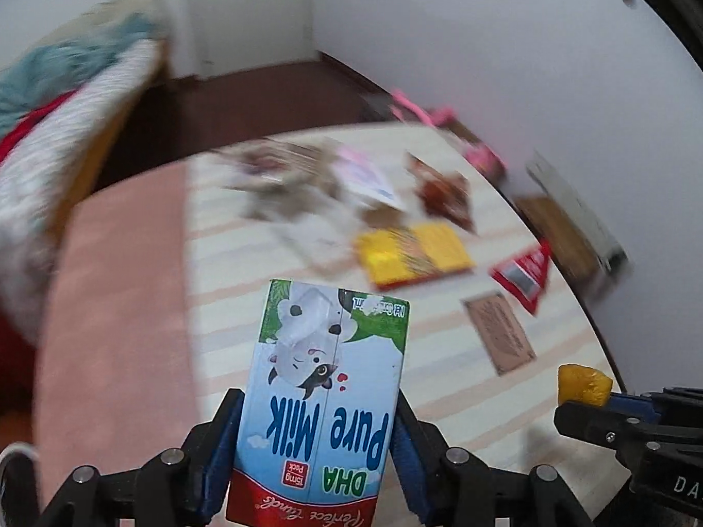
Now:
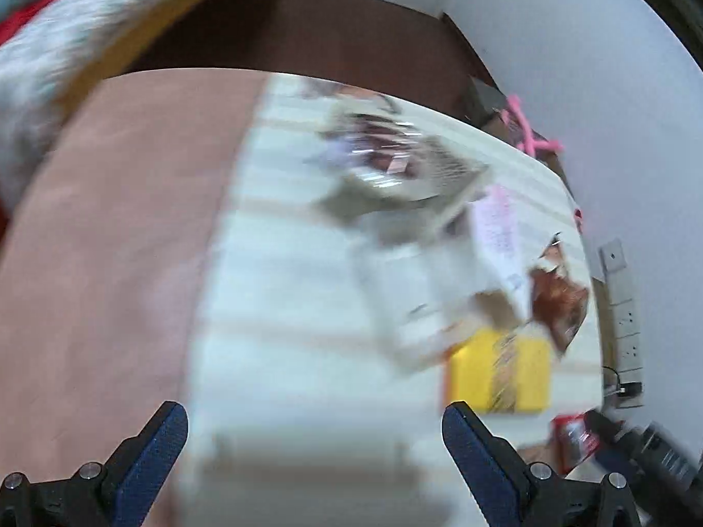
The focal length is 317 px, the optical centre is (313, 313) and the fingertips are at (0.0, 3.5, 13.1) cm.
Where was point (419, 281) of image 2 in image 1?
[323, 227]
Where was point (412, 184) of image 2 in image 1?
[290, 174]
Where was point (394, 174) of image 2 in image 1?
[275, 174]
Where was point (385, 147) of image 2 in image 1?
[266, 163]
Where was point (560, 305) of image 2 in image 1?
[441, 195]
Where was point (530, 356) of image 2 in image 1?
[433, 236]
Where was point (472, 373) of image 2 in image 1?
[381, 260]
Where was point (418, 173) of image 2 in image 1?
[291, 167]
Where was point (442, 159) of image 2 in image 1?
[301, 151]
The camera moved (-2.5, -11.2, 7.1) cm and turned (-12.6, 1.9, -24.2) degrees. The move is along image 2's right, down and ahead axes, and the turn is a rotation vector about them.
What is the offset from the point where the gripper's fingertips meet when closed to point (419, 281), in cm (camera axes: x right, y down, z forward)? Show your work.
Match in image 1: (323, 227)
Lens distortion: small
With the camera's turn undone = (323, 227) rotated by (12.6, -1.9, 24.2) degrees = (366, 159)
Disparity in y = 159 - 281 = -122 px
Pixels from centre = 159 - 313 = -154 px
Depth = (focal length · move down - pixels from centre · move ahead) / disparity = (317 · (-11.2) - (-154) · 7.1) / (-122) = (-3550.4 - (-1093.4)) / (-122) = -2457 / (-122) = 20.1 cm
Right of the camera ≈ 7.1 cm
Down from the camera ≈ -2.1 cm
From the fingertips = (right, down, depth) - fingertips = (7.1, -2.1, 20.1) - (0.0, 3.5, 13.1) = (7.1, -5.6, 7.0) cm
Would closing now pinch that exact spot? no
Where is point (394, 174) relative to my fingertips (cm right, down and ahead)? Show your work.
Match in image 1: (275, 174)
Lens distortion: too large to triangulate
Depth ≈ 16.4 cm
Right of the camera ≈ 4.6 cm
Down from the camera ≈ -7.9 cm
From the fingertips = (right, down, depth) - fingertips = (4.6, -7.9, 16.4) - (0.0, 3.5, 13.1) = (4.6, -11.4, 3.3) cm
Would closing now pinch that exact spot? no
